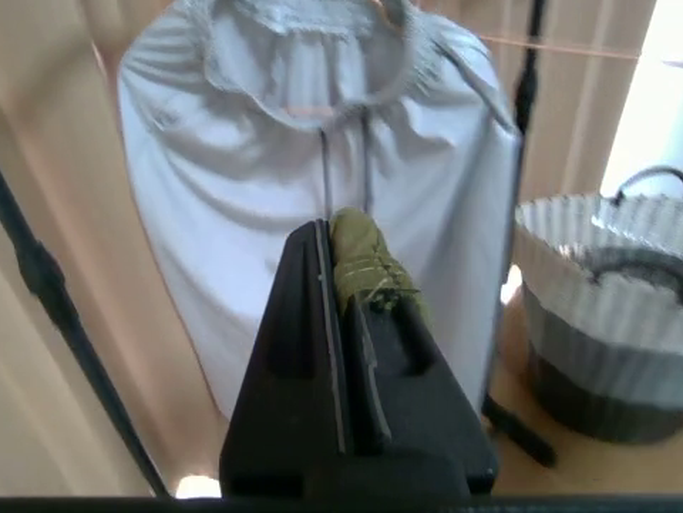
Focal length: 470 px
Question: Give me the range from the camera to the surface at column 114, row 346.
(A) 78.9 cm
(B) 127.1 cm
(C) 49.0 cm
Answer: A

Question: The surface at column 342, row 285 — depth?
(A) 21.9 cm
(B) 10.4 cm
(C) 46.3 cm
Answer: B

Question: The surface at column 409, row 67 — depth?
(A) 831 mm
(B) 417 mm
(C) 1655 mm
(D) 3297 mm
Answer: B

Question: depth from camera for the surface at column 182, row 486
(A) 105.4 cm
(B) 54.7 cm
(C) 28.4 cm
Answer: A

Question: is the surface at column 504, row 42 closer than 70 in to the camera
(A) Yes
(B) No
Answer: A

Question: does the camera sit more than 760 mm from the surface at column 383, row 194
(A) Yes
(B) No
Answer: B

